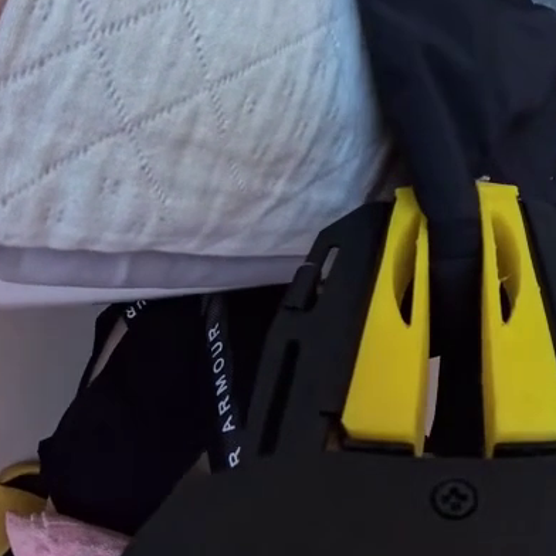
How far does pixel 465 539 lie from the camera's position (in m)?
0.045

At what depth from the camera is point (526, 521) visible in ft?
0.142

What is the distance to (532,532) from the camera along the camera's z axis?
4.2 cm

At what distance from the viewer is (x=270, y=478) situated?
0.061 meters

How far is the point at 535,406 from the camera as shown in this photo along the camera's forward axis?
2.35 inches

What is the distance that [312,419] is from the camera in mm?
72
